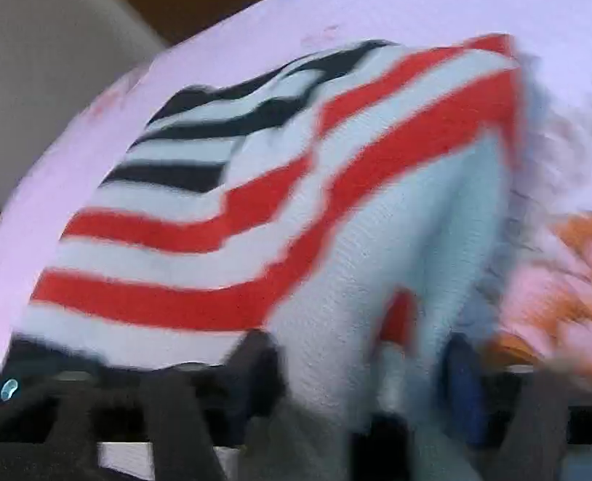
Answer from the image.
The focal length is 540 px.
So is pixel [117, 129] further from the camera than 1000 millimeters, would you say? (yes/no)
No.
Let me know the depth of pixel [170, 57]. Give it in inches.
22.6 inches.
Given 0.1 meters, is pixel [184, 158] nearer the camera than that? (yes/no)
No.
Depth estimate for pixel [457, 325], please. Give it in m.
0.138 meters.
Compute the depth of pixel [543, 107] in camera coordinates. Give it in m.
0.172 meters.
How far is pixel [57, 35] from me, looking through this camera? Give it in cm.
217.8 centimeters.
